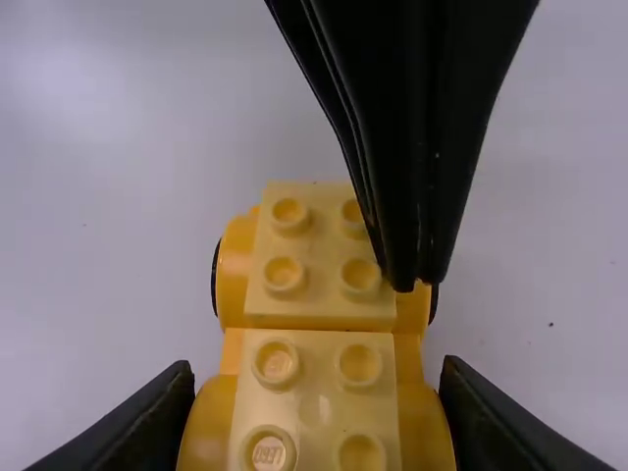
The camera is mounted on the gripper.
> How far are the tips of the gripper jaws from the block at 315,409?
2.4 cm.
